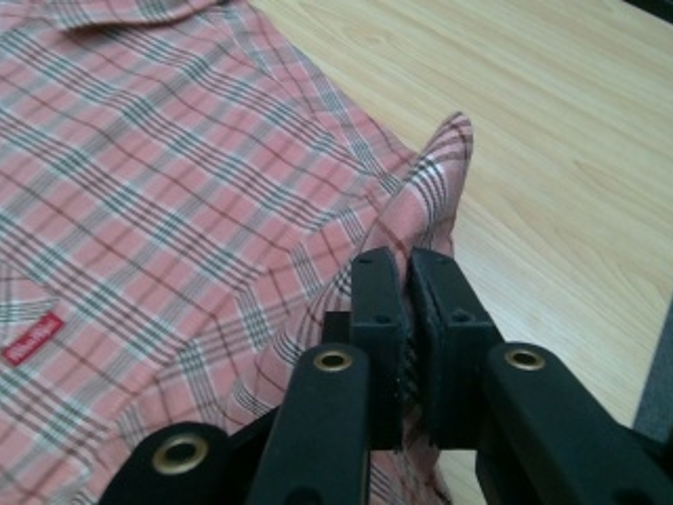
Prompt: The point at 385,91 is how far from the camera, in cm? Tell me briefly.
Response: From the lens, the point at 385,91 is about 29.4 centimetres away.

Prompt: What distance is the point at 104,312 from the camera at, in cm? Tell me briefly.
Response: Looking through the camera, the point at 104,312 is about 21.0 centimetres away.

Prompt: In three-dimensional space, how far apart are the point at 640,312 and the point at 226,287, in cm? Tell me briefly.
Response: The 3D distance between the point at 640,312 and the point at 226,287 comes to 21.6 centimetres.

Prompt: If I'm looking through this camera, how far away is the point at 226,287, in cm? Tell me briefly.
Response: The point at 226,287 is at a depth of 21.8 centimetres.

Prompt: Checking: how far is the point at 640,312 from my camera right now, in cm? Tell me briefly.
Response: From where the picture was taken, the point at 640,312 is about 23.7 centimetres away.

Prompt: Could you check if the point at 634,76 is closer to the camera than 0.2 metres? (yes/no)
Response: No.

